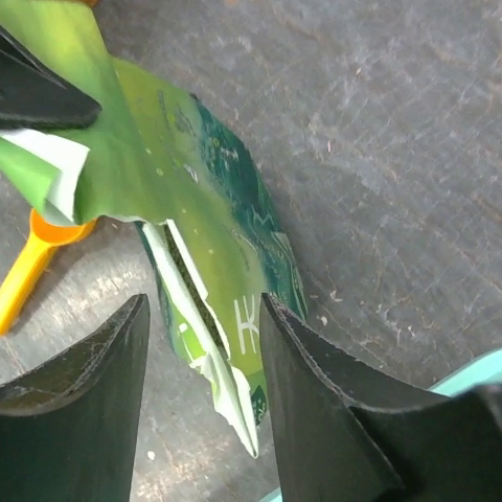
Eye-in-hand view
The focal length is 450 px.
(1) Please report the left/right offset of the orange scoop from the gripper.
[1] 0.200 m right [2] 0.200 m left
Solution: [2]
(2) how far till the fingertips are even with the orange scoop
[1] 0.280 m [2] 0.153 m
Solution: [2]
